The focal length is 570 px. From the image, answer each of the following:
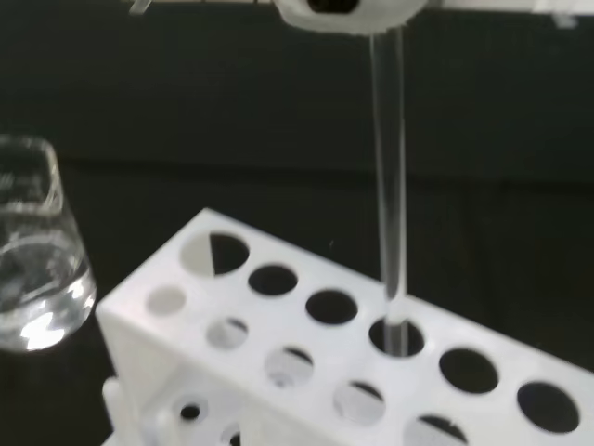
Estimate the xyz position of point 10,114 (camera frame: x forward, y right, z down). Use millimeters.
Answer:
(502, -253, -96)

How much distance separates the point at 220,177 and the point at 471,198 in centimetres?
19.0

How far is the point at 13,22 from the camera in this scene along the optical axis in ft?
2.119

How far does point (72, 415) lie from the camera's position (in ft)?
0.951

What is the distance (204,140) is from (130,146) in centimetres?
6.0

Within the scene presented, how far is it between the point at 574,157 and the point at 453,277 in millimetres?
181

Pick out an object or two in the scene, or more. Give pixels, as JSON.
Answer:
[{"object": "glass rod", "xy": [390, 187]}]

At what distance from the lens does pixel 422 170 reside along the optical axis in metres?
0.447

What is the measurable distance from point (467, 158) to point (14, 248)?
0.334 metres

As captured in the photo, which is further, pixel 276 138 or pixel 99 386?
pixel 276 138

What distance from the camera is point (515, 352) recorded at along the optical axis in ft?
0.677

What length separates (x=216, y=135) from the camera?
18.93 inches

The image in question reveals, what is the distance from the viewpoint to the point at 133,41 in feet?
2.015

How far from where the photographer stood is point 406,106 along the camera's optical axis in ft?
1.700

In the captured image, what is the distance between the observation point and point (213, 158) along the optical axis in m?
0.457

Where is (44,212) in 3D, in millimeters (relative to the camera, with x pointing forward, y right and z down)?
(271, -121, -5)

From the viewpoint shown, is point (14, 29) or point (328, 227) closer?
point (328, 227)

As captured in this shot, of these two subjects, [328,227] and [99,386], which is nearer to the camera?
[99,386]
